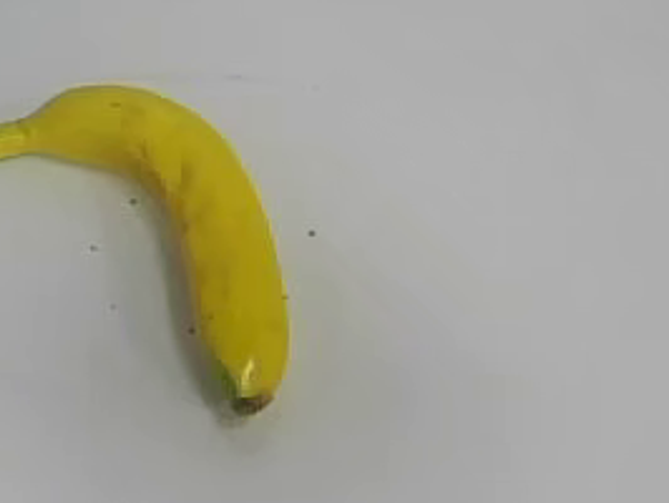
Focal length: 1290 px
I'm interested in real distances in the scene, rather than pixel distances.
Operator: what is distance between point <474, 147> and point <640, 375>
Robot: 5.2 inches.
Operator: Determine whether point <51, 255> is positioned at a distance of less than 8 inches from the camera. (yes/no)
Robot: No.
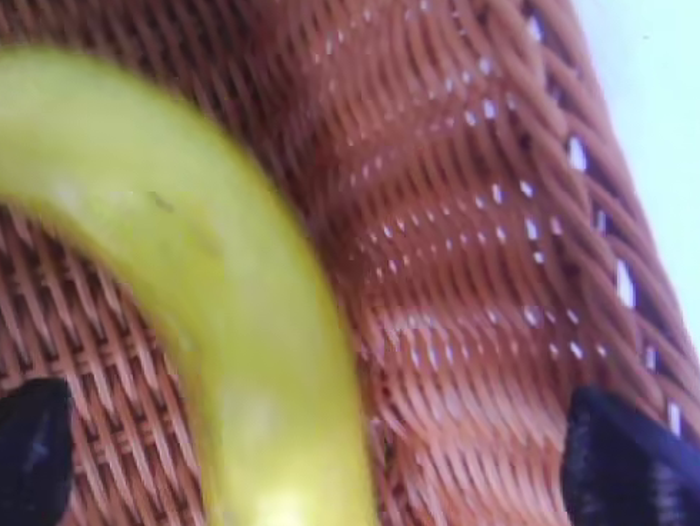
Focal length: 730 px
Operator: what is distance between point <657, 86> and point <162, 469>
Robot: 7.2 inches.
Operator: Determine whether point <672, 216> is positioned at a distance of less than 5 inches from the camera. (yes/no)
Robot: No.
